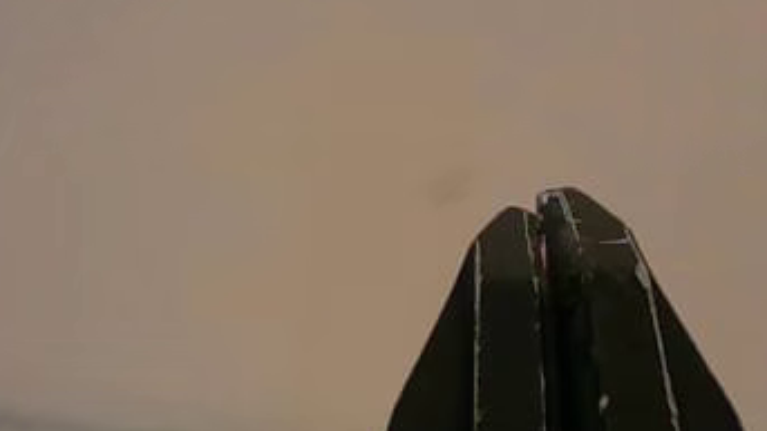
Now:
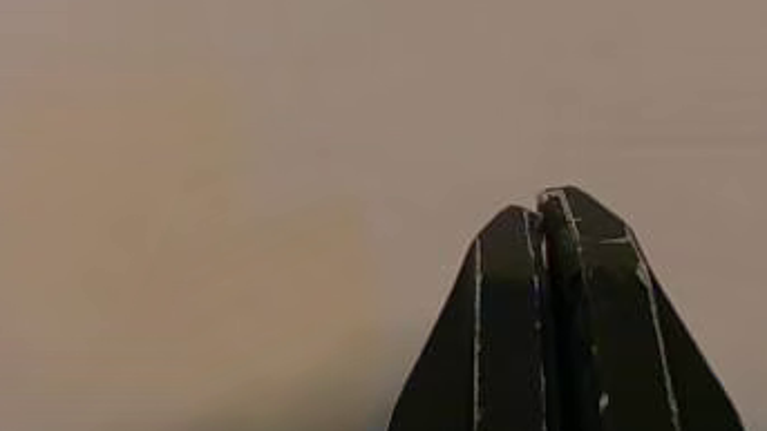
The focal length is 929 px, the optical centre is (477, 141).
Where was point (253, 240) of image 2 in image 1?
out of view
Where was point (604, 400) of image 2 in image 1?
on the gripper
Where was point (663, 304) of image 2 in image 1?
on the gripper
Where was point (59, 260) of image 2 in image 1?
hidden
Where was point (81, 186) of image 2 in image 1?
hidden
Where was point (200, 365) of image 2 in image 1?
out of view
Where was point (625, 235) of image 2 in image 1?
on the gripper
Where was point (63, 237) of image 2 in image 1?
hidden
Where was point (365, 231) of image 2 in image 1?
out of view
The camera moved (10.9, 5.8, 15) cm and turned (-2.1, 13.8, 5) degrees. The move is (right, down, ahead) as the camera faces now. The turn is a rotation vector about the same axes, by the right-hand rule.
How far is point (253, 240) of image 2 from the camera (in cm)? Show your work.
Same point in image 1: out of view, so can't triangulate
Estimated depth ≈ 25.6 cm
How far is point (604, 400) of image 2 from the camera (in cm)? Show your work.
Same point in image 1: it moves with the camera, so can't triangulate
Estimated depth ≈ 7.1 cm
